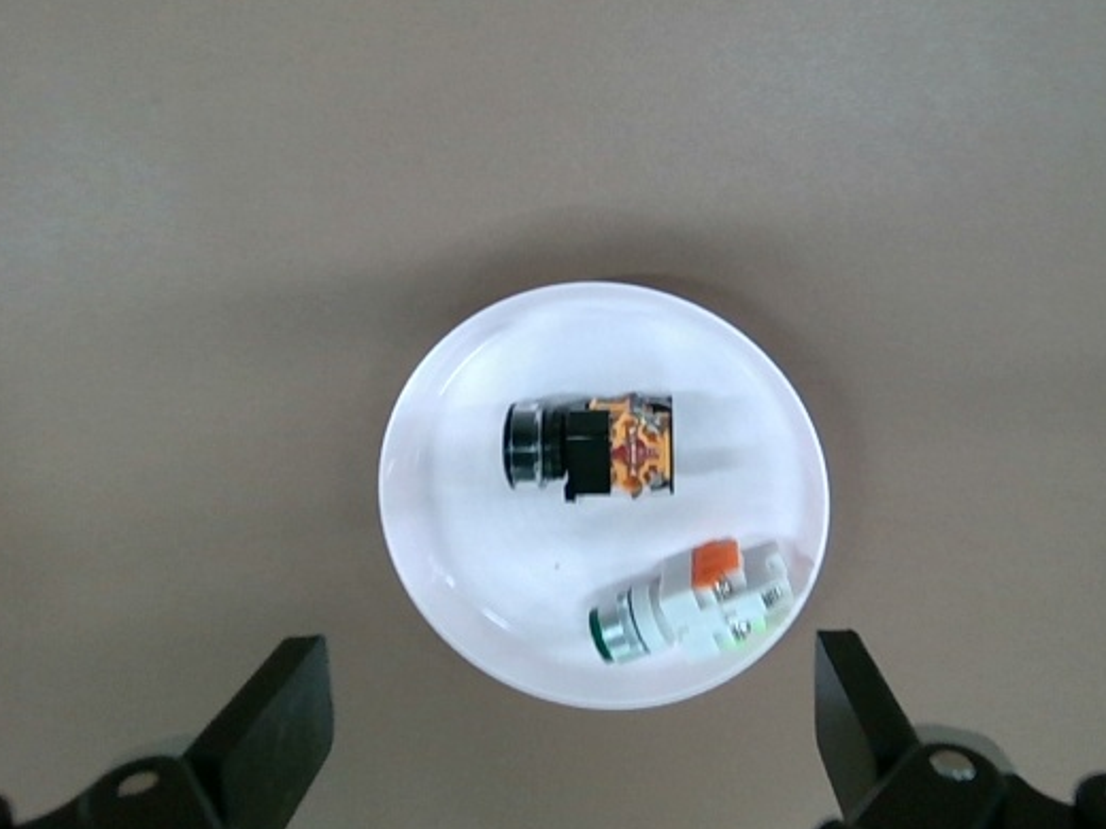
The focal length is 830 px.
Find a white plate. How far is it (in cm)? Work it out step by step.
Pixel: (505, 568)
Edge pixels: (379, 496), (826, 496)
Size in the image = 826 - 379 = 447 px
Physical size ~ 18.5 cm
Distance from the camera = focal length * physical size / size in the image = 830 * 18.5 / 447 = 34.4 cm
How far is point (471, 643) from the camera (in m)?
0.359
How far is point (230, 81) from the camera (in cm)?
33.3
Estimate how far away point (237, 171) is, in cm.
34.0
